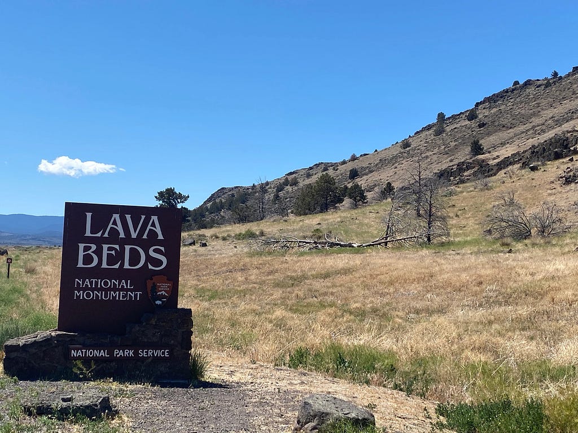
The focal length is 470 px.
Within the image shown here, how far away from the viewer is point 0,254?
1393 inches

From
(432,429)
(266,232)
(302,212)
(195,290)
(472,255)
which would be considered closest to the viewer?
(432,429)

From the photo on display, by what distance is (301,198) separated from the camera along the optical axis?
57.0 m

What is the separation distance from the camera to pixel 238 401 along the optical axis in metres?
5.00

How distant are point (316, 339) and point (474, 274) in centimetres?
953

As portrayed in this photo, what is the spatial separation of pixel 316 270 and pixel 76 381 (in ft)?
53.4

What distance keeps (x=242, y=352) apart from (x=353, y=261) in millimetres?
15411

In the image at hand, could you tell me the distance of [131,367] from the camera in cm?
584

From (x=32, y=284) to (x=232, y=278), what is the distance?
785cm

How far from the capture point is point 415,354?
7543 mm

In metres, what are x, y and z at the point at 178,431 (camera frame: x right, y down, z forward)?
(-0.95, 1.85, 4.01)

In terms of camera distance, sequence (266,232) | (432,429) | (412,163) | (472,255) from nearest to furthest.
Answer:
(432,429), (472,255), (266,232), (412,163)

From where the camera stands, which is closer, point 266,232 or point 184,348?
point 184,348

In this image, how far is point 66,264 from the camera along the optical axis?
6.04m

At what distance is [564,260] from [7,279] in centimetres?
2183

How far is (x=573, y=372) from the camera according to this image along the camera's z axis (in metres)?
6.15

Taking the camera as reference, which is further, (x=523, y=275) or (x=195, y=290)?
(x=195, y=290)

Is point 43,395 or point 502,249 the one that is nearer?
point 43,395

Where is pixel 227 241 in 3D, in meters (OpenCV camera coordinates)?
(-5.27, 2.11, 40.06)

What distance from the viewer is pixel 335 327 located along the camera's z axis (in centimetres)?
1083

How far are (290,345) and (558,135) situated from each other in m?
48.8

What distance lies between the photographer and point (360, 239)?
109 feet

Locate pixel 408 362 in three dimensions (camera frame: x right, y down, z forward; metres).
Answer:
(1.82, 2.22, 7.07)
